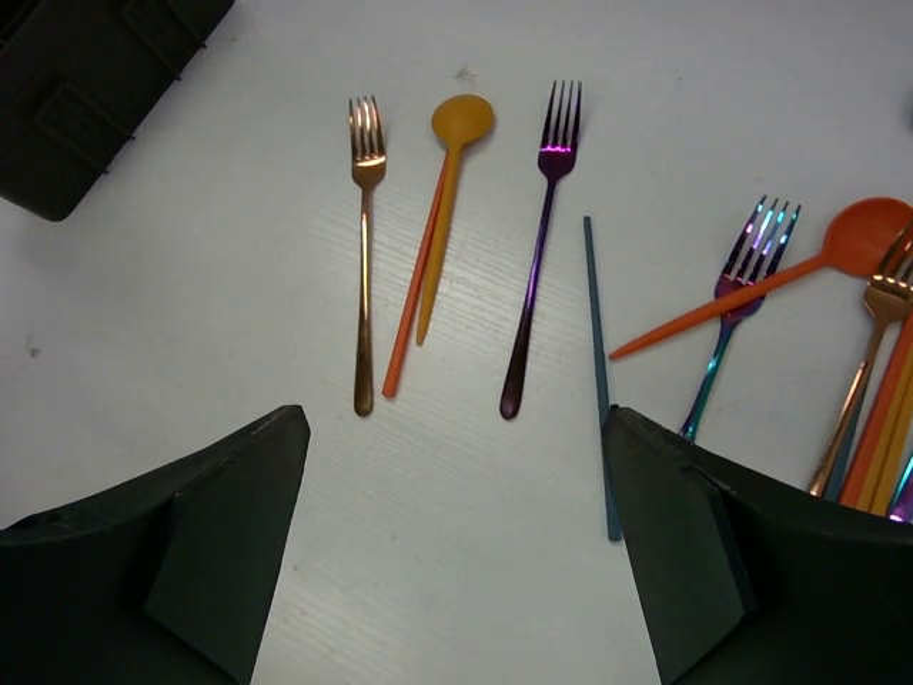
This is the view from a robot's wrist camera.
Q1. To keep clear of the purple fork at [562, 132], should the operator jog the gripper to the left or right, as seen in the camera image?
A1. left

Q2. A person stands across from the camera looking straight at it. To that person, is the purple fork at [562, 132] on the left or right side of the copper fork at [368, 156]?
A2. left

